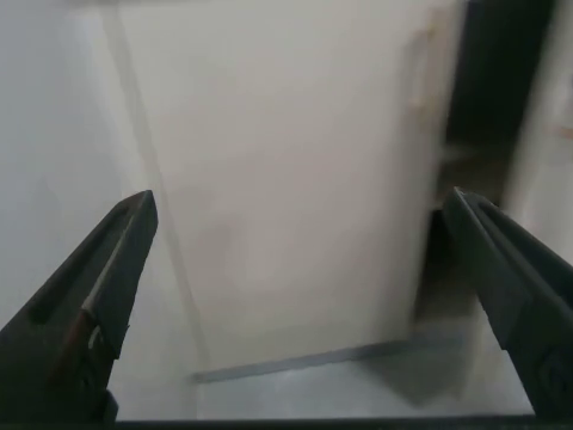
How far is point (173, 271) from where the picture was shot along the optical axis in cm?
61.1

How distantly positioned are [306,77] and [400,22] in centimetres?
12.2

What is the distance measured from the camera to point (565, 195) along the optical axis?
25.27 inches

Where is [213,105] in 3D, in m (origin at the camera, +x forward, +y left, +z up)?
(0.474, 0.090, 0.134)

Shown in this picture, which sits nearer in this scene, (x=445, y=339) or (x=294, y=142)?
(x=294, y=142)

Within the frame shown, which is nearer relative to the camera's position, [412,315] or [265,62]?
[265,62]

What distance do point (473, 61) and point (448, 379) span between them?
634 mm

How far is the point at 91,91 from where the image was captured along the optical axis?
0.43m

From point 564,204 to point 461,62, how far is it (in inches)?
13.26

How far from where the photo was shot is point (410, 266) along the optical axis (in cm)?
69.1

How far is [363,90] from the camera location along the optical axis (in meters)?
0.49

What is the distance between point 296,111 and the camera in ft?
1.61

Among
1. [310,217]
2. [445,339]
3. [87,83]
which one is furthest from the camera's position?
[445,339]

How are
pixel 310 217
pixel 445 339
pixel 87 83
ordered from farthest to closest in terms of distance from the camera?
pixel 445 339 → pixel 310 217 → pixel 87 83

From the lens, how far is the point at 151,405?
0.49m

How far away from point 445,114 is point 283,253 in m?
0.31

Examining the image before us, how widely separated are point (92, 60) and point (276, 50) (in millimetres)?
206

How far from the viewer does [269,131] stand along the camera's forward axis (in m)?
0.50

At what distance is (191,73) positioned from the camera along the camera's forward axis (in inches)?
17.78

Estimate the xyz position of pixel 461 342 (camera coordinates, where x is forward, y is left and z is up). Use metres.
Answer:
(0.881, -0.395, -0.287)

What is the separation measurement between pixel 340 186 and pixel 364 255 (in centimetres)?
14.8

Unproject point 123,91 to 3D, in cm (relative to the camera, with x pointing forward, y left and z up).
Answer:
(45.1, 19.2, 14.6)

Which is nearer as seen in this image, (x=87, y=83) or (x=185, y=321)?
(x=87, y=83)
